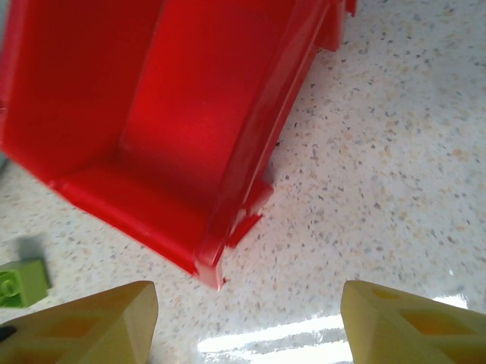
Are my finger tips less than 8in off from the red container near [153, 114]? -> yes
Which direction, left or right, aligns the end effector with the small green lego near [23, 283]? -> Measured against the claw, the small green lego near [23, 283] lies left.
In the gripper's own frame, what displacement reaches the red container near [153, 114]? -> The fingertips will meet the red container near [153, 114] after a gripper-frame move of 6.1cm to the left, 2.8cm up and 12.4cm forward.
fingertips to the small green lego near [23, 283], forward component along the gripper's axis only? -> The small green lego near [23, 283] lies ahead of the gripper tips, along the gripper axis, by 9.8cm.
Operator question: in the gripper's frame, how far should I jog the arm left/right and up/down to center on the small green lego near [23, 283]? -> To center the small green lego near [23, 283] on the tool axis, the gripper moves 16.9cm to the left and 9.3cm down.
